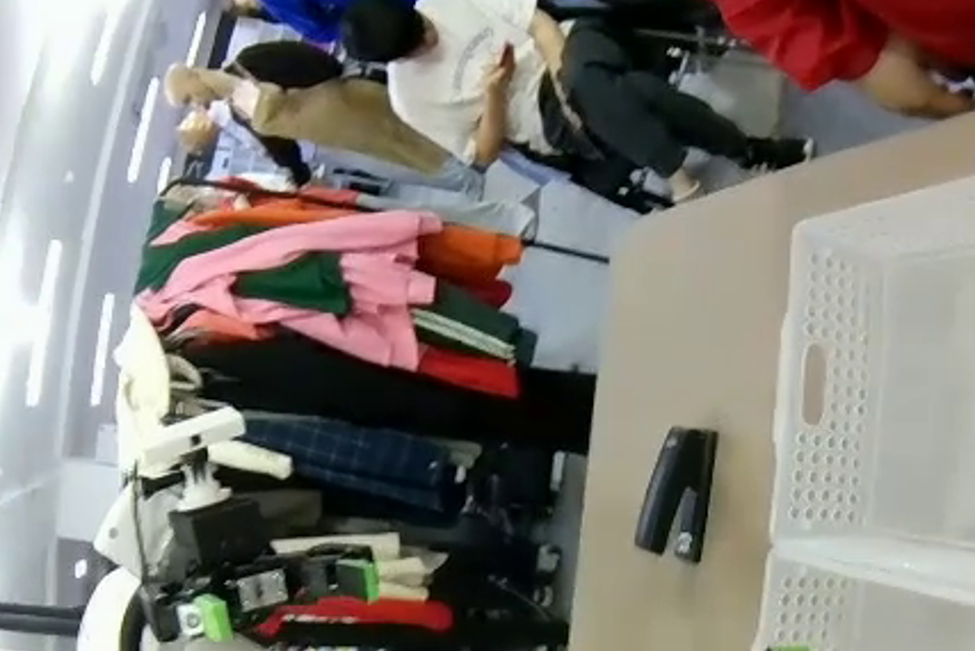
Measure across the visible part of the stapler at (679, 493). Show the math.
Real span ≈ 5.5 cm
Edge pixels: (648, 489), (709, 497)
Span in the image = √((709 - 648)² + (497 - 489)²) = 62 px
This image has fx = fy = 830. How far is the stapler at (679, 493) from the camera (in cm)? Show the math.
Depth = focal length × real span / span in the image = 830 × 5.5 / 62 = 73.6 cm
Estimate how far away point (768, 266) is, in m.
0.660
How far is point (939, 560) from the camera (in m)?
0.419
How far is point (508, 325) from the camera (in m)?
1.923
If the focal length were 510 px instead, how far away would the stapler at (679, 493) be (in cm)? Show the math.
Depth = focal length × real span / span in the image = 510 × 5.5 / 62 = 45.2 cm
